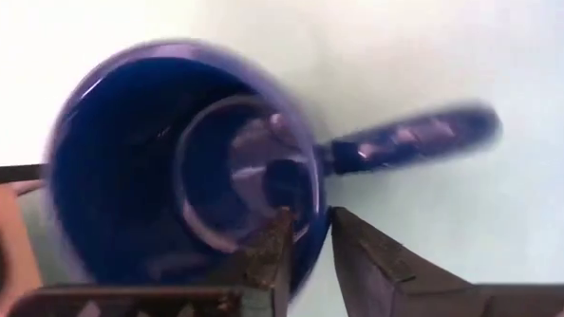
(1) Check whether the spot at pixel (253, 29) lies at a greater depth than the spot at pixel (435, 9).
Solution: yes
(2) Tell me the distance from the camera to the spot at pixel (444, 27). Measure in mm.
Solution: 157 mm
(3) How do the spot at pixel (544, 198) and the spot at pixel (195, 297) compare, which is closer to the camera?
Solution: the spot at pixel (195, 297)
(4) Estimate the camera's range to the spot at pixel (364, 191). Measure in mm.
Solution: 171 mm
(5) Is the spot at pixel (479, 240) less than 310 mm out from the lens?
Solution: yes
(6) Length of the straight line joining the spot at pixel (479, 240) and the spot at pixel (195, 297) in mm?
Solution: 169 mm
